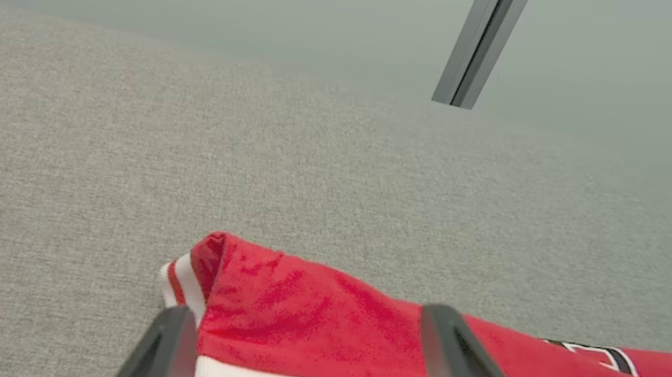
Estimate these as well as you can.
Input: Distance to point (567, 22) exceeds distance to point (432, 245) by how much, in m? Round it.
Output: 0.44 m
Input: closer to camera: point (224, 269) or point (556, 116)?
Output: Point (224, 269)
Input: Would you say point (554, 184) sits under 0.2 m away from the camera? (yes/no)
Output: No
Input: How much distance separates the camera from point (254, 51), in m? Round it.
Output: 0.71 m
